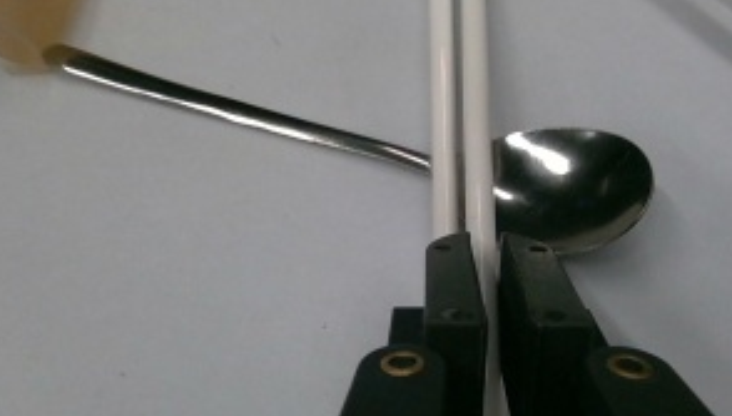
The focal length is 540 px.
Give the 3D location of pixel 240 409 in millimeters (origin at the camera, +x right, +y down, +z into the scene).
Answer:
(-28, 45, 122)

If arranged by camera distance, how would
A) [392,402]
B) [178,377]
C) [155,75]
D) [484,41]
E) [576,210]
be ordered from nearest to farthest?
[392,402]
[576,210]
[178,377]
[484,41]
[155,75]

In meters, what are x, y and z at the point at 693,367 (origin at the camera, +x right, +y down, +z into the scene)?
(0.071, 0.034, 0.108)

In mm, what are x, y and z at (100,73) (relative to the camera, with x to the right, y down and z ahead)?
(-81, -42, 181)

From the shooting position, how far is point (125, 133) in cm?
16.8

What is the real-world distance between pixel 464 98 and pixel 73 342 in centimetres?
11.4

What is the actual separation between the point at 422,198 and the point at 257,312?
0.049m

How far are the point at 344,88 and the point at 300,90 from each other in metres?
0.013

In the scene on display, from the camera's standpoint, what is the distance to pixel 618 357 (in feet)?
0.213

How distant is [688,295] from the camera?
115mm

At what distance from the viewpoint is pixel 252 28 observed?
0.592 feet

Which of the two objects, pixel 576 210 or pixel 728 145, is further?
pixel 728 145

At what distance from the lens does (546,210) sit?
0.106 meters

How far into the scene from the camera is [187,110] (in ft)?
0.552

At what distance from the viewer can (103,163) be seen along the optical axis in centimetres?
16.4

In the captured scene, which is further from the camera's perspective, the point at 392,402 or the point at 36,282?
the point at 36,282

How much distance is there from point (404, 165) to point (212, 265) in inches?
2.18

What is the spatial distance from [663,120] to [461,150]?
0.190 feet

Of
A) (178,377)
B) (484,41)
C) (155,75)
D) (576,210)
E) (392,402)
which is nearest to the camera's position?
(392,402)

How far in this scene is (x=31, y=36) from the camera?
0.593ft

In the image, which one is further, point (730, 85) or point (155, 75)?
point (155, 75)

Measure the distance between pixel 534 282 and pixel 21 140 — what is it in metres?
0.161

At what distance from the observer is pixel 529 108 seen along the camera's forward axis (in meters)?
0.147
